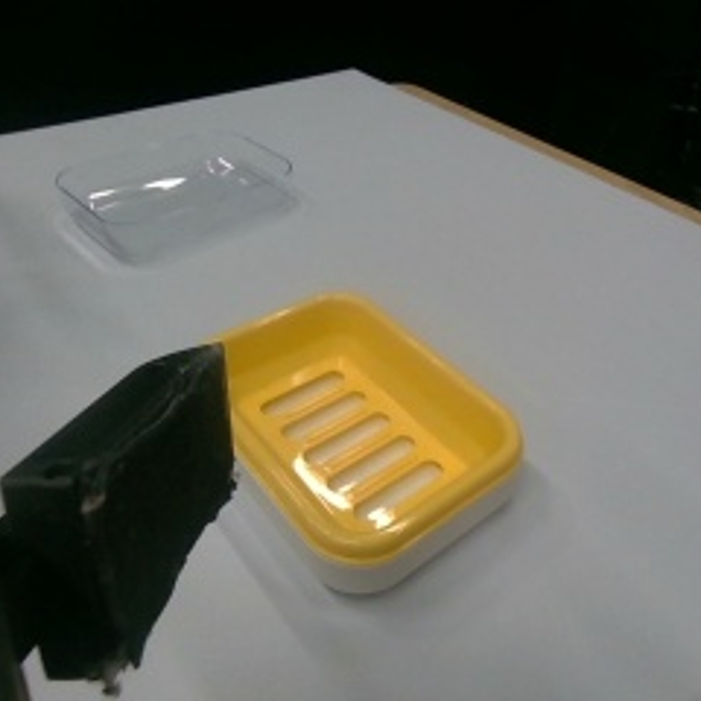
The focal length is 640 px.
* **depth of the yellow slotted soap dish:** 269 millimetres
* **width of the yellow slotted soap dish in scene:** 94 millimetres
